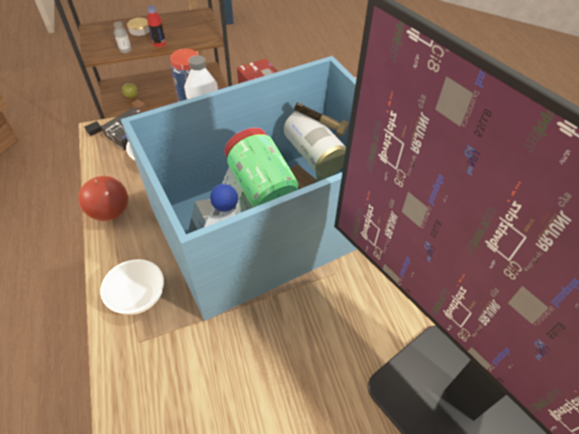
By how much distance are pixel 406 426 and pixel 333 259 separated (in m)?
0.29

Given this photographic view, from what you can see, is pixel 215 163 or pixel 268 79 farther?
pixel 215 163

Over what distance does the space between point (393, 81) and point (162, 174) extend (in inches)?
19.87

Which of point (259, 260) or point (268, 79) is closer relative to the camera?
point (259, 260)

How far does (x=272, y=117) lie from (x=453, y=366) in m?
0.52

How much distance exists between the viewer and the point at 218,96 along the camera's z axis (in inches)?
29.78

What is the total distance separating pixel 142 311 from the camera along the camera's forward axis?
0.73m

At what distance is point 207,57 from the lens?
2716 mm

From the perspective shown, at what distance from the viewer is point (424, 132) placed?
17.16 inches

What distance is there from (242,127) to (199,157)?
9.6 cm

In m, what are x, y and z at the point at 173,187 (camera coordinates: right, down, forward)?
(-0.214, -0.054, 0.856)

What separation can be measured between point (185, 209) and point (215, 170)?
3.67 inches

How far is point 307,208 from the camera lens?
655 mm

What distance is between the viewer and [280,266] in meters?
0.74

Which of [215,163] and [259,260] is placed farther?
[215,163]

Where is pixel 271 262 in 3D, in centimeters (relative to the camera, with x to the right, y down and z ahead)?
(-2.7, 7.1, 71.7)

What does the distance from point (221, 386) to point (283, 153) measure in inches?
18.30

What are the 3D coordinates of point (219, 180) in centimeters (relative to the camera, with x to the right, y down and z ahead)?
(-13.6, -7.1, 90.2)

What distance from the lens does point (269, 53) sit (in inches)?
108.32

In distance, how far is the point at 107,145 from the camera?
0.99 m

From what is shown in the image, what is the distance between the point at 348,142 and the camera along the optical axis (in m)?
0.55

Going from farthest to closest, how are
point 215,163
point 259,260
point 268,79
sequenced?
1. point 215,163
2. point 268,79
3. point 259,260

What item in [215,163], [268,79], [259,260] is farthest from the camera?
[215,163]
